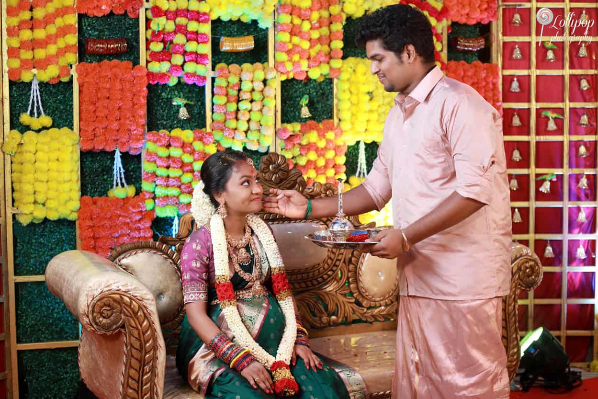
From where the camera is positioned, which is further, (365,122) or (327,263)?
(365,122)

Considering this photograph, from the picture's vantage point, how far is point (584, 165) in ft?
16.8

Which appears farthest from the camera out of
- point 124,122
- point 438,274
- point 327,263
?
point 124,122

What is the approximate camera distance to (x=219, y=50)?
476cm

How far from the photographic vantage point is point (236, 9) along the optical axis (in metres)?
4.57

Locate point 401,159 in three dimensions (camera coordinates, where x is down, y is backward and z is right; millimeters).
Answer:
(-157, -2381, 402)

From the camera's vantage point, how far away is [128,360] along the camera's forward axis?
8.31 ft

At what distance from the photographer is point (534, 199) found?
5130 mm

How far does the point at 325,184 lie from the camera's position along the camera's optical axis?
11.8 ft

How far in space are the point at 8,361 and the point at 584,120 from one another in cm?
482

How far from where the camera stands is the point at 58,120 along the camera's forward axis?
4425 millimetres

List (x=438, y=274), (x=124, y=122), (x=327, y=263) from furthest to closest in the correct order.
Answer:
(x=124, y=122) → (x=327, y=263) → (x=438, y=274)

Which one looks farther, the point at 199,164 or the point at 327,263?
the point at 199,164

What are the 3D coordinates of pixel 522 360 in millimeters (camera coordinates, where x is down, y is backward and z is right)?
(1154, -4363, 1596)

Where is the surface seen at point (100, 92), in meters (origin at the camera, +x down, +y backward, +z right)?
(-0.76, -4.38, -1.42)

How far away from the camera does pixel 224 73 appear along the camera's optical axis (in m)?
4.60

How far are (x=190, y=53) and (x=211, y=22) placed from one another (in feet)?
1.23

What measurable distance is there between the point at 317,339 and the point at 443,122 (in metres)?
1.74

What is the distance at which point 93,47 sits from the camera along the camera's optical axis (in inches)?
172

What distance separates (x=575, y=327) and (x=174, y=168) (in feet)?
11.8

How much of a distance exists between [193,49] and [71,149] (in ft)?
3.73

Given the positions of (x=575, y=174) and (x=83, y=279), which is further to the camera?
(x=575, y=174)

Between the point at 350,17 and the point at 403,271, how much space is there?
124 inches
